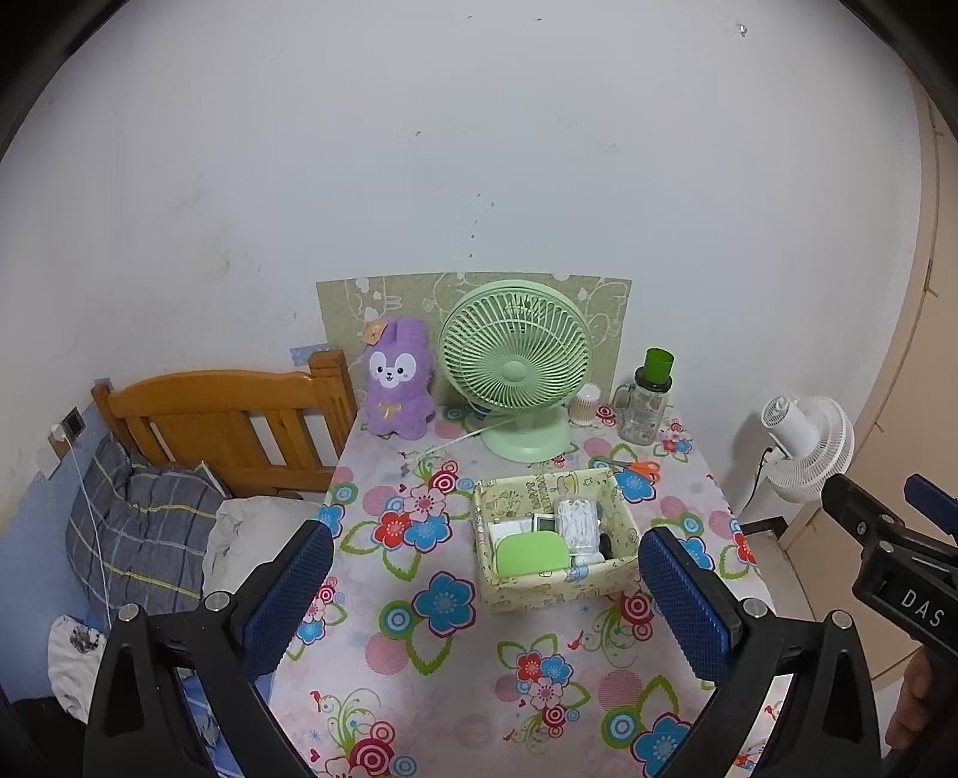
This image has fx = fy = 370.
Input: Which would be the incorrect pick if the instruction was 'take the one on the left in this view', the purple plush rabbit or the green lid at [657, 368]?
A: the purple plush rabbit
B: the green lid
Output: B
Input: If columns are counted from the image's right edge, is the green lid's column number minus the purple plush rabbit's positive or negative?
A: positive
B: negative
Output: B
